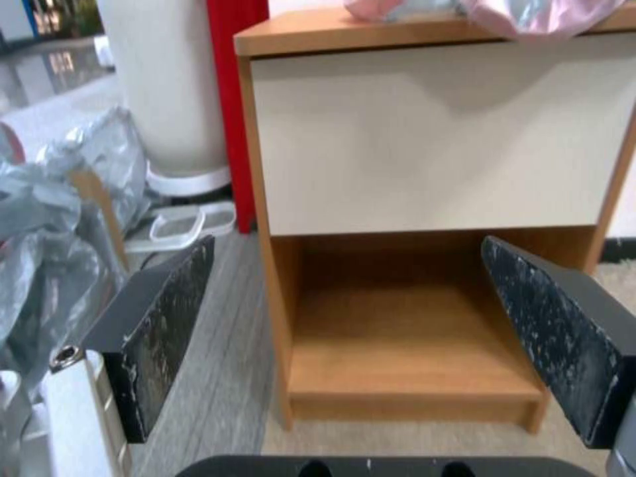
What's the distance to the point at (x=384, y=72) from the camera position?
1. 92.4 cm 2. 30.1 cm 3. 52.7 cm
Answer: 2
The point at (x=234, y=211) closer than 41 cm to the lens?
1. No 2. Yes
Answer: 1
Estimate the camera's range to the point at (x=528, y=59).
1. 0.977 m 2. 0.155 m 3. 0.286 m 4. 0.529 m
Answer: 3
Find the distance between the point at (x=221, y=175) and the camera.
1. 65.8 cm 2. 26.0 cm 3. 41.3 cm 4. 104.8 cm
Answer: 4
